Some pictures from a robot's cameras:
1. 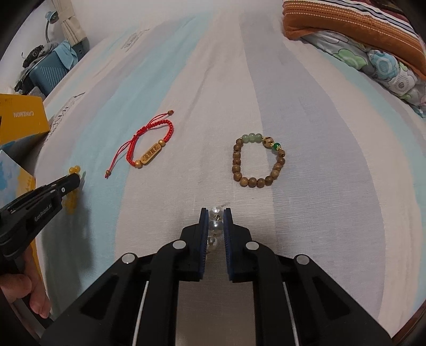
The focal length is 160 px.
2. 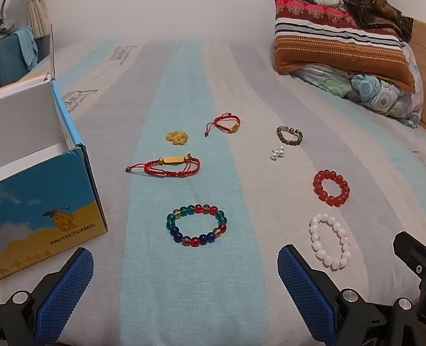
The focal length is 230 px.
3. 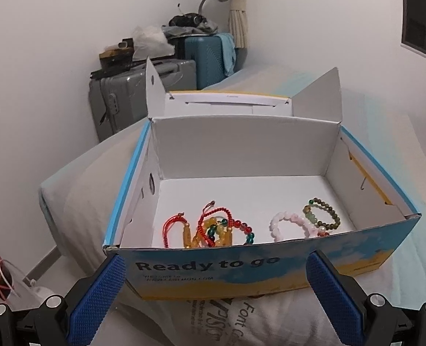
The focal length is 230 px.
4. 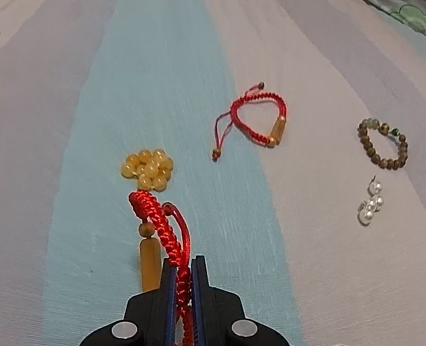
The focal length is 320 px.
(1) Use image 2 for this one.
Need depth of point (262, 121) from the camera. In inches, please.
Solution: 18.7 in
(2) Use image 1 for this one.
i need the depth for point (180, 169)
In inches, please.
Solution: 6.4 in
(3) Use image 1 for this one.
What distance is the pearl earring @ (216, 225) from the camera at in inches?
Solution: 4.7 in
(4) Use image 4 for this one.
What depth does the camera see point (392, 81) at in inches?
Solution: 15.2 in
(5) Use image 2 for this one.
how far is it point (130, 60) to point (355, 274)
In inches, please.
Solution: 39.7 in
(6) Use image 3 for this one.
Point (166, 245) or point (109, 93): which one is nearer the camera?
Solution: Point (166, 245)
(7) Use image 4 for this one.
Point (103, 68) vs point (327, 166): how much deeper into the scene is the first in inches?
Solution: 2.4 in
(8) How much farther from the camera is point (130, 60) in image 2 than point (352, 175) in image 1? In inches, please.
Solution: 27.5 in
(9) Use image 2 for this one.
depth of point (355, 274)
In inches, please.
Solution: 8.6 in
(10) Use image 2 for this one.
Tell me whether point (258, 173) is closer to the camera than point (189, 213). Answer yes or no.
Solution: No
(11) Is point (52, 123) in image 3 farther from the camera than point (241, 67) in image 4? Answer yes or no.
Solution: Yes
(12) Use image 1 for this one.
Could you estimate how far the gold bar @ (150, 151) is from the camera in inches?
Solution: 6.6 in
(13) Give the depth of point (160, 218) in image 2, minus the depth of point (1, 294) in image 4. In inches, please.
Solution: 4.0 in
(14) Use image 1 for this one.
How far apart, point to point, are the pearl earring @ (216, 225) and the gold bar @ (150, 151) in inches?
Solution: 4.2 in
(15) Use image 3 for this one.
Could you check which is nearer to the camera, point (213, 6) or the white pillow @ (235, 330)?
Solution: The white pillow @ (235, 330)
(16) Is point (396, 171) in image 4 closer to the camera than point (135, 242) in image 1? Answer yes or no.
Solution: No
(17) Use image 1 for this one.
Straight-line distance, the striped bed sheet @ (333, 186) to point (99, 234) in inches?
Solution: 9.9 in
